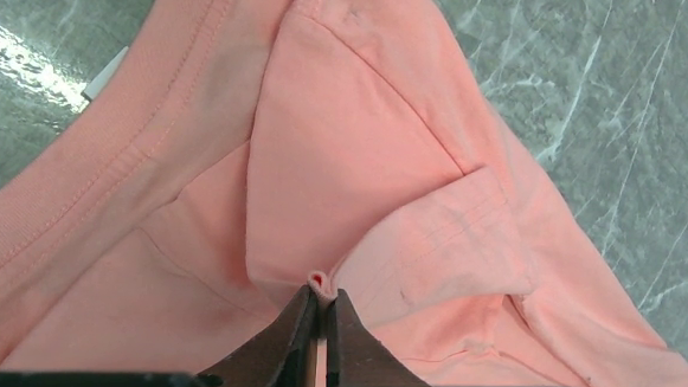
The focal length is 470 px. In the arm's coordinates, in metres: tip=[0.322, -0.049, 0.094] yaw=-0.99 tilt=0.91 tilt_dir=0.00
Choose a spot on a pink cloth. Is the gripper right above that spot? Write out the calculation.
Pink cloth: pixel (293, 126)
Spot straight below the gripper: (235, 259)
Offset right in the picture: about 0.025 m
Offset up in the picture: about 0.059 m
Picture right, in the arm's axes = (cos(yaw), sin(yaw)) = (cos(-0.99), sin(-0.99)) = (0.549, -0.836)
Picture up, in the arm's axes = (-sin(yaw), cos(yaw)) = (0.836, 0.549)
Move = offset right * picture right + offset up * picture up = 0.025 * (0.549, -0.836) + 0.059 * (0.836, 0.549) = (0.063, 0.011) m
Target = tip + move = (0.322, -0.049) + (0.063, 0.011) = (0.385, -0.038) m
Distance to move = sqrt(0.063^2 + 0.011^2) = 0.064 m
Lined up (within 0.02 m)? 0.064 >= 0.02, so no
